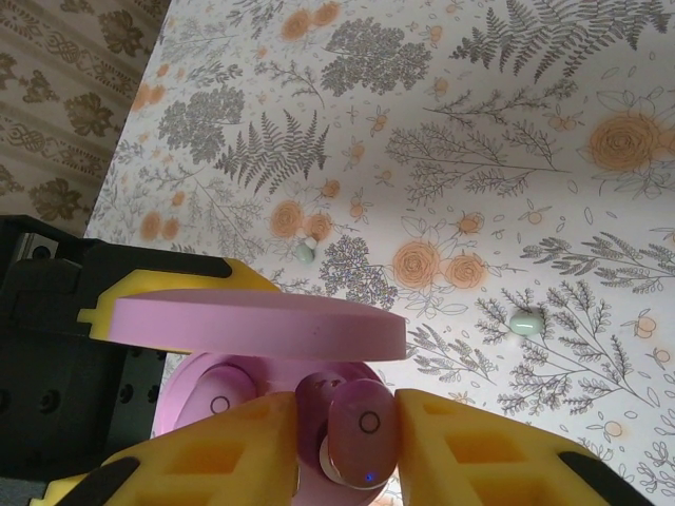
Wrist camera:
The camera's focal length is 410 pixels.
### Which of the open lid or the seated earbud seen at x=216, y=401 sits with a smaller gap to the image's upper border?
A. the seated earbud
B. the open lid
B. the open lid

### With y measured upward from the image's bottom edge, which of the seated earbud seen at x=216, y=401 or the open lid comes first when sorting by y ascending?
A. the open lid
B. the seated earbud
B. the seated earbud

